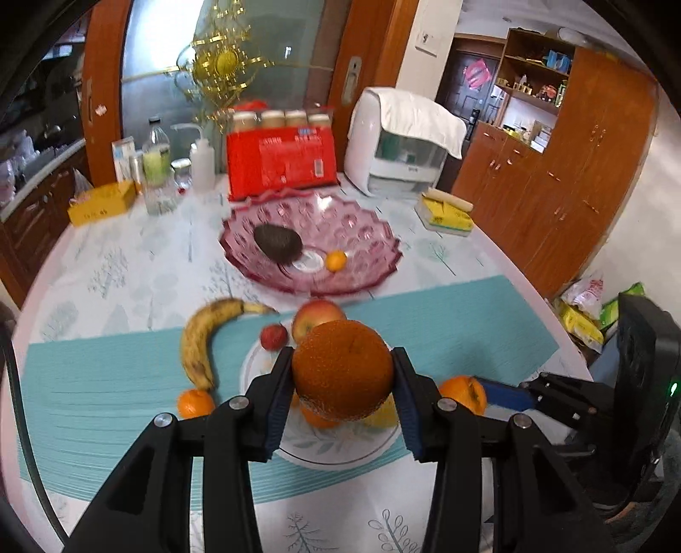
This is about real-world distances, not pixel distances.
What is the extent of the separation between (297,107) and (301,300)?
1.943ft

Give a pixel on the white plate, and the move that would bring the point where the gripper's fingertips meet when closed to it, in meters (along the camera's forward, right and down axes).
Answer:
[340, 451], offset (0.107, 0.002, 0.137)

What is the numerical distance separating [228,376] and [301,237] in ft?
0.931

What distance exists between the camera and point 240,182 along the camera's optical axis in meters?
0.500

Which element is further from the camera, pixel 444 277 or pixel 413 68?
pixel 413 68

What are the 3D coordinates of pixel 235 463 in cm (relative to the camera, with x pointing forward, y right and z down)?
(5.3, -2.7, 4.5)

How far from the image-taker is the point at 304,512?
0.601 ft

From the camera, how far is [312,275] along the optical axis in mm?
413

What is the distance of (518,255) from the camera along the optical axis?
5.420 ft

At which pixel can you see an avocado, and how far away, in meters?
(277, 248), 0.375 meters

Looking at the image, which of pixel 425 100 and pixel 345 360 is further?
pixel 425 100

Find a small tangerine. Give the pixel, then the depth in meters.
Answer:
(336, 260), 0.412 meters

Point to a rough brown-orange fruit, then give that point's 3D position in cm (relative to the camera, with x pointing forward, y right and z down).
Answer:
(344,370), at (9.4, 0.2, 3.1)

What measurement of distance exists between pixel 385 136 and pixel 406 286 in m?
0.364

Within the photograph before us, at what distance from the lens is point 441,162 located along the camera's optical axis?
64.8 cm

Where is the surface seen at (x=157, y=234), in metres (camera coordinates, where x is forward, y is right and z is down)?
(0.412, -0.353, -0.105)

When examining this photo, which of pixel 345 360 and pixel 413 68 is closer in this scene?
pixel 345 360

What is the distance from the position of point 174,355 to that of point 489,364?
1.477ft

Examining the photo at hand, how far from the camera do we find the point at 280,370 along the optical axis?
9.8cm

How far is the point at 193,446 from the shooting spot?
62 mm

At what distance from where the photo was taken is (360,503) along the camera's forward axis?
19.8 centimetres

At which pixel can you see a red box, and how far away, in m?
[281, 160], 0.526 m

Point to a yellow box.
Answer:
(101, 201)
